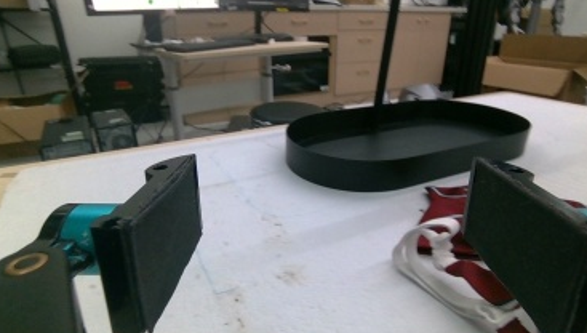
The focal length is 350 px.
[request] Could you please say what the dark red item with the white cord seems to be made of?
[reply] It seems to be made of fabric.
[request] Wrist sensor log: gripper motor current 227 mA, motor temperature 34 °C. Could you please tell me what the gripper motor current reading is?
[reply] The gripper motor current reading is 227 mA.
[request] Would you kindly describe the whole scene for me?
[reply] Two dark gripper jaws reach over a white tabletop that holds a black oval tray-like base with an upright pole and a dark red item with a white cord. Behind the table is a room with a desk, a keyboard, a monitor and wooden drawers. Cardboard boxes and other equipment can be seen around the room.
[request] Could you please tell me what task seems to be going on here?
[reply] The gripper, with its jaws open, seems to be getting ready to handle something on the white table, perhaps the dark red fabric item with the white cord.
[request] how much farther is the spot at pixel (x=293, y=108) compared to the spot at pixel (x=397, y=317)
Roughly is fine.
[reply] roughly 4 feet
